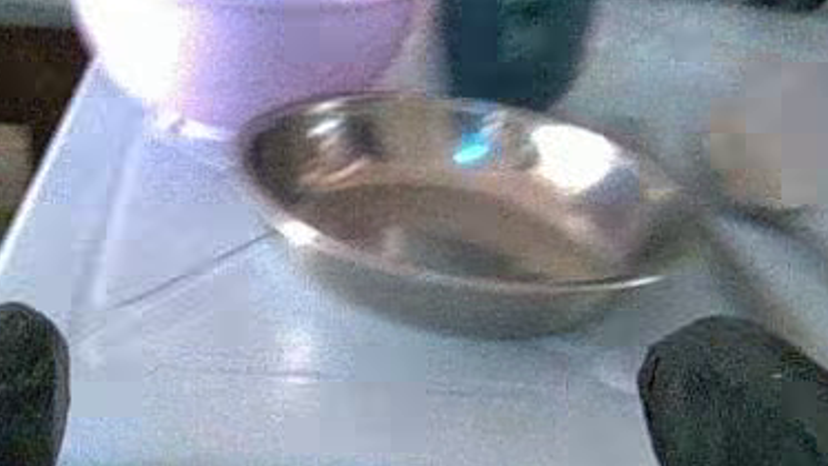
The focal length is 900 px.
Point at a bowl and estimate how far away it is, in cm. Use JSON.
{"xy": [223, 23], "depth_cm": 29.2}
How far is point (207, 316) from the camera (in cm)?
23.6
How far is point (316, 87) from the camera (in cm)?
31.4
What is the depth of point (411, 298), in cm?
22.4
